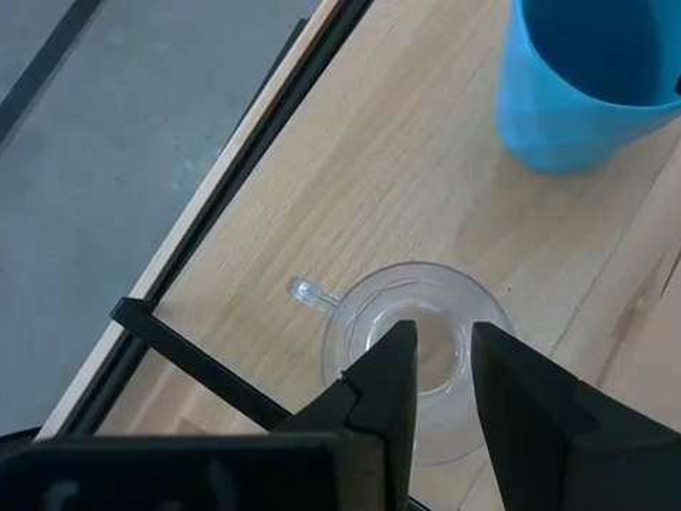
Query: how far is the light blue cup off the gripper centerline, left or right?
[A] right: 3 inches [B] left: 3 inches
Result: [A]
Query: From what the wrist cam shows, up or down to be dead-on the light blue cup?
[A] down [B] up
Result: [B]
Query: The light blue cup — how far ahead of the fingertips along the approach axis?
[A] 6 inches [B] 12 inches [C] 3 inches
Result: [A]
